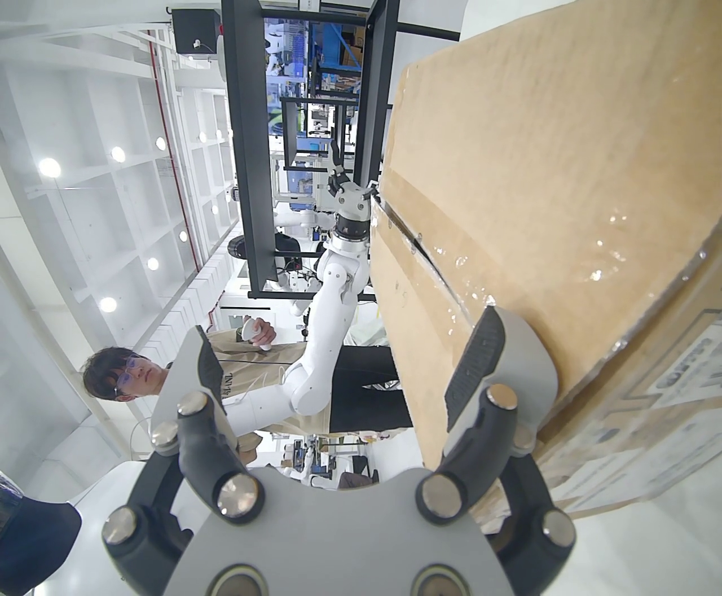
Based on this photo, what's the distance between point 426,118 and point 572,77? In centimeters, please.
13.2 centimeters

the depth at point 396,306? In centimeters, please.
26.0 centimeters

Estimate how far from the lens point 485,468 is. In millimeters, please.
63 millimeters

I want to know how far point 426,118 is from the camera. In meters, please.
0.192 meters

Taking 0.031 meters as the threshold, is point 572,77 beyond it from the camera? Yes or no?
yes

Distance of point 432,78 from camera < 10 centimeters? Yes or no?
no

